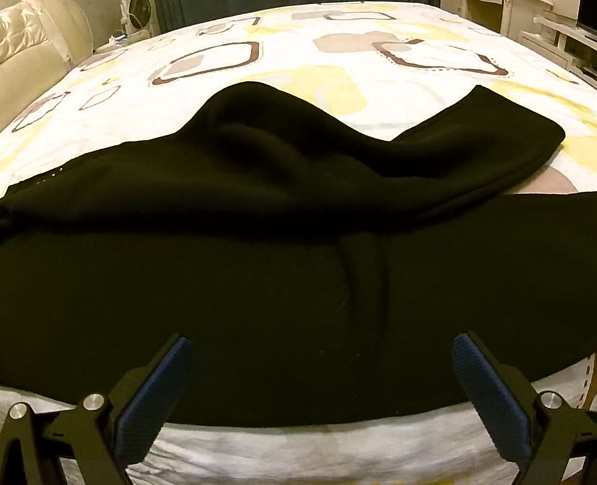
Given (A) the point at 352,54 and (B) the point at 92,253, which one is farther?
(A) the point at 352,54

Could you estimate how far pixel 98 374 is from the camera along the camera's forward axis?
0.159 metres

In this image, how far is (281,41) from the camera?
631mm

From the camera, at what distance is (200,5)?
213.2 cm

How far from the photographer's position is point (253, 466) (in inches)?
5.13

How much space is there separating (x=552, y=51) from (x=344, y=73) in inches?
70.52

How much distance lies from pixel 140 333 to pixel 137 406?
0.407ft

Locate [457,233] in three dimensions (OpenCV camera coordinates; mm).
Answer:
(111, -6, 199)

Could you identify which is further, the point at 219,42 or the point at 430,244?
the point at 219,42

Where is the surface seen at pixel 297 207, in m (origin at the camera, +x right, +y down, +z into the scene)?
(-0.001, -0.023, 0.208)

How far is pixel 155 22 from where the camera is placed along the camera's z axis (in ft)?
6.974

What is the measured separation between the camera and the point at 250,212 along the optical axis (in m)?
0.215

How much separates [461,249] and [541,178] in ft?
0.473

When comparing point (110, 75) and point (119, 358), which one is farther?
point (110, 75)

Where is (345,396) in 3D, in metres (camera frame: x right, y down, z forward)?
(0.023, 0.078, 0.145)

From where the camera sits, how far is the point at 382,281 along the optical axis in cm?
18.0

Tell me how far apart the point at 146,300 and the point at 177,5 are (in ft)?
10.137

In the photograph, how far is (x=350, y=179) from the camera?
0.692 feet

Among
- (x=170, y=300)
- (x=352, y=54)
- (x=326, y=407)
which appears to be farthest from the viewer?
(x=352, y=54)

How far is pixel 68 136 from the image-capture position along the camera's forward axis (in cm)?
45.6

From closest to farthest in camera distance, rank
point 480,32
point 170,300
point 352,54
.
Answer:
point 170,300
point 352,54
point 480,32

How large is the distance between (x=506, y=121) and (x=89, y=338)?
441 millimetres
